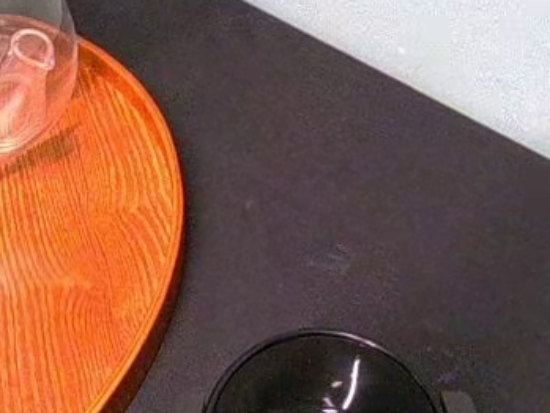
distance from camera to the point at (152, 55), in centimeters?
37.1

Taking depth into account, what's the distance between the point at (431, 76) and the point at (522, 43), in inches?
2.3

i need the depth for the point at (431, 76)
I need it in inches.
13.9

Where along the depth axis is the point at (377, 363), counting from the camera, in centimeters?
18.3

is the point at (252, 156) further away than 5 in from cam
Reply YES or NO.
YES

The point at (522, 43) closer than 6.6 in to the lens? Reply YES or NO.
NO

